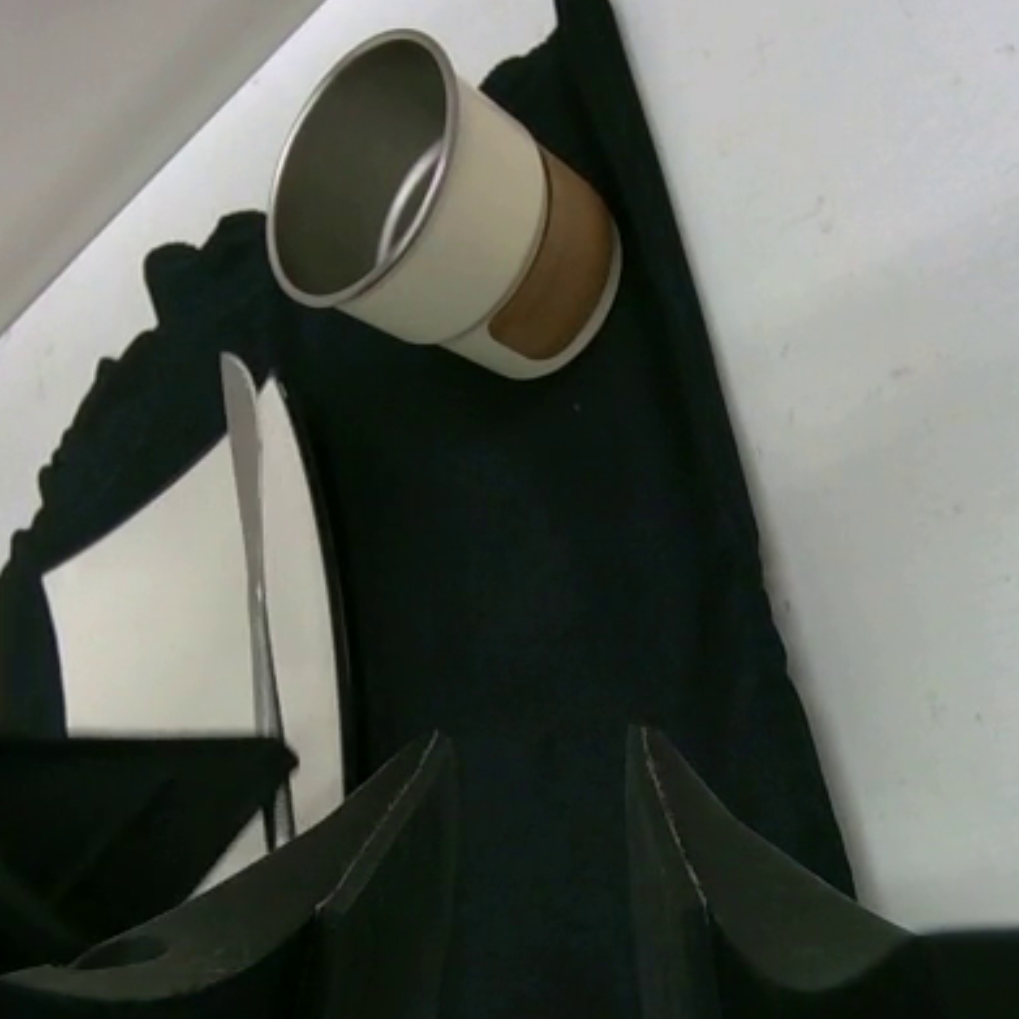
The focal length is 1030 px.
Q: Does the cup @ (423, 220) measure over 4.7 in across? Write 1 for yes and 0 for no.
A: 0
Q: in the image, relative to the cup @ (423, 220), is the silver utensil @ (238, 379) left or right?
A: Left.
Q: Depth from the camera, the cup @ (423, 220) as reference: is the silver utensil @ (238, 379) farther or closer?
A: Farther.
